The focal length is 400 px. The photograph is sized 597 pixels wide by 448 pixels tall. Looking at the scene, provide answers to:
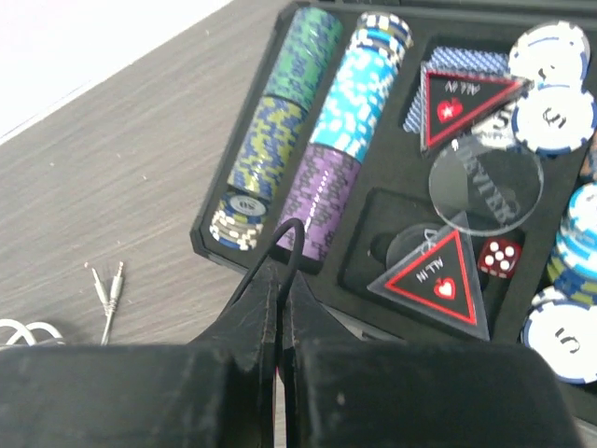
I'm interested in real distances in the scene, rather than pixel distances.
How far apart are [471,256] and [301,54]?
177mm

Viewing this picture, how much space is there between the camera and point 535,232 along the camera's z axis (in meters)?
0.22

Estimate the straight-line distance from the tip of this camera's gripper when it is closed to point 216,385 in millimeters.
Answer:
114

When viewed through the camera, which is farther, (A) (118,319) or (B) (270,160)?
(A) (118,319)

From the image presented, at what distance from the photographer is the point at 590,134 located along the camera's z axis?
213 millimetres

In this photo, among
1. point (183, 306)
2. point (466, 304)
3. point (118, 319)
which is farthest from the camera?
point (118, 319)

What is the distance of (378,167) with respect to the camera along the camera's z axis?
0.26 metres

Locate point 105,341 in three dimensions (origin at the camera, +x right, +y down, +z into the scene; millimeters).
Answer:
(-186, 113, 382)

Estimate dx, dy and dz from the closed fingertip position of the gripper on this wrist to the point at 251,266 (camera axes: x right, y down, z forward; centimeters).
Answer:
(-2.6, 1.0, 13.0)

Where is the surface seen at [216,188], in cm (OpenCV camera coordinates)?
(-6.1, -2.7, 30.3)

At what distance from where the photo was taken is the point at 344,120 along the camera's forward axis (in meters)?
0.26

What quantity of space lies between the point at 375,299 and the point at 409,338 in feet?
0.10

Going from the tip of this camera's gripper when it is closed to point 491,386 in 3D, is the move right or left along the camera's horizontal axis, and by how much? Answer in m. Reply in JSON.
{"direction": "right", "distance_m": 0.022}

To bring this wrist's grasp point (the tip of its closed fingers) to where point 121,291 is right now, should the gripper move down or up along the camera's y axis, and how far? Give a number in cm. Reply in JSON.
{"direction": "down", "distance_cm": 4.6}

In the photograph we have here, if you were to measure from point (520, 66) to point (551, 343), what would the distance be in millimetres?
155

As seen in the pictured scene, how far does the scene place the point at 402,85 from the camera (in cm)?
26.3

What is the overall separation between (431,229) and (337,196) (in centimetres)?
6.1

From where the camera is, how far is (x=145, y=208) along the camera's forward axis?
0.40m

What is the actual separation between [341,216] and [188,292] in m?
0.17

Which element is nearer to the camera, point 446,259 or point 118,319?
point 446,259

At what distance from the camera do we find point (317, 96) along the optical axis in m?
0.28

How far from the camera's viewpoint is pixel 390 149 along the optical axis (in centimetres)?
25.7

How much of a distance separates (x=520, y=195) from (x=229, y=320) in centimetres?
18.8

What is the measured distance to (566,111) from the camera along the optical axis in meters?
0.22

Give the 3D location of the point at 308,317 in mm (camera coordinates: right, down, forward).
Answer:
(2, 22, 94)

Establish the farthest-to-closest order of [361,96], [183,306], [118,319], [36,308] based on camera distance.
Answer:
[36,308] → [118,319] → [183,306] → [361,96]

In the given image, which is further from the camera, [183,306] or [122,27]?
[122,27]
